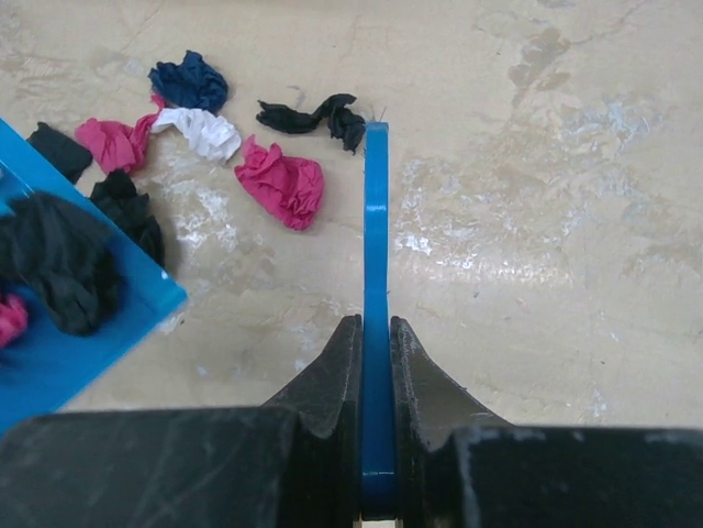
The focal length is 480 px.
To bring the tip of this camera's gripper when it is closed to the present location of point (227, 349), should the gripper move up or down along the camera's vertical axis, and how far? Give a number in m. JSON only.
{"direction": "down", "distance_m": 0.037}

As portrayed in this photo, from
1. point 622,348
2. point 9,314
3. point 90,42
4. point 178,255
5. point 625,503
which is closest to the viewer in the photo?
point 625,503

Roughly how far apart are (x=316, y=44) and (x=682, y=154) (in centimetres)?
30.4

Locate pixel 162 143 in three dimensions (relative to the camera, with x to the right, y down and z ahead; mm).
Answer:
(-152, -97, 395)

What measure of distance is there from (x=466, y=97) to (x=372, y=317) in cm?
30.0

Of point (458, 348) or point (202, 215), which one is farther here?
point (202, 215)

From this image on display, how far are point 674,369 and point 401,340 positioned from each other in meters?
0.323

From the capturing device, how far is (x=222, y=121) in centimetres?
37.9

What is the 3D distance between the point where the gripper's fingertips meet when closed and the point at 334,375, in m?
0.052

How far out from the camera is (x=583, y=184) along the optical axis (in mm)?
360

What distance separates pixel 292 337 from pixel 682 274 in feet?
0.992

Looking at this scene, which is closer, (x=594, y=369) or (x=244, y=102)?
(x=594, y=369)

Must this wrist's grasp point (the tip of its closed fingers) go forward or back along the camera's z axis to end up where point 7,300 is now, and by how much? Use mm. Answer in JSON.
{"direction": "forward", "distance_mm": 58}

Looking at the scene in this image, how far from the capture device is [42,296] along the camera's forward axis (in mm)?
196

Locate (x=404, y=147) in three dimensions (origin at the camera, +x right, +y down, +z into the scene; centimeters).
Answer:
(4.3, -9.1, 37.7)

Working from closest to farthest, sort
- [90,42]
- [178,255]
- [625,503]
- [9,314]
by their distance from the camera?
[625,503], [9,314], [178,255], [90,42]

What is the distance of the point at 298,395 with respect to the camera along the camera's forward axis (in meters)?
0.088

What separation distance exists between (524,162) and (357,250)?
0.148 m

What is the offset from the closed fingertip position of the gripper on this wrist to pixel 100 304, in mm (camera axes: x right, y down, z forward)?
(-111, -12, 54)

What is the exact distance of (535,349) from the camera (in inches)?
13.81

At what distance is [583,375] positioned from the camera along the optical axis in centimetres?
34.6

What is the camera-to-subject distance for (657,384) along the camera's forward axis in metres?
0.340

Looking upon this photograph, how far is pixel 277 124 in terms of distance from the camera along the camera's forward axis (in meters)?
0.378

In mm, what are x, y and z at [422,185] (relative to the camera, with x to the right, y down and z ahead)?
(56, -61, 372)

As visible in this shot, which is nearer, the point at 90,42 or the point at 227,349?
the point at 227,349

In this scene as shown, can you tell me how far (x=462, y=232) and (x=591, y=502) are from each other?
1.133ft

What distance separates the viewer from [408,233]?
0.369m
